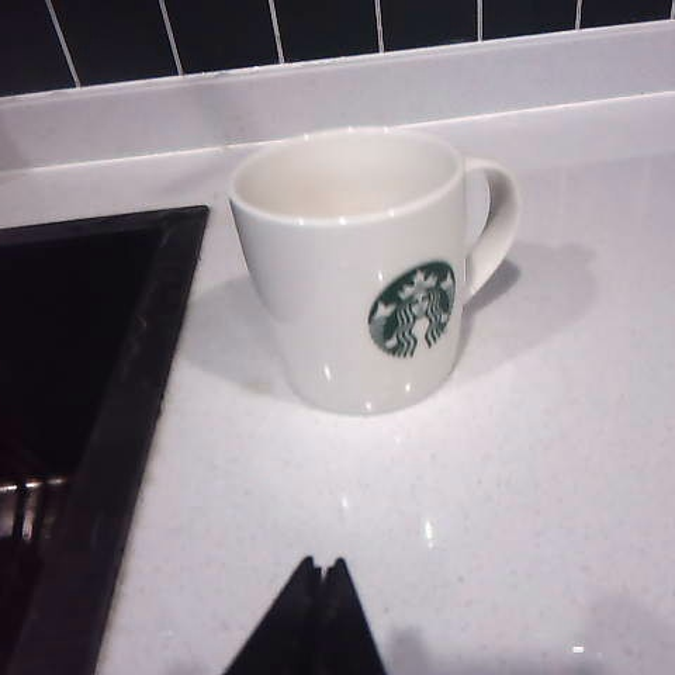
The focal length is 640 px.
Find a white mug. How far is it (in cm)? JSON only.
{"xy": [364, 252], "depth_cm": 20.8}
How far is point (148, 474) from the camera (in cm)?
24.4
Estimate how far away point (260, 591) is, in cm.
20.1
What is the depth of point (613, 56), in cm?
50.4
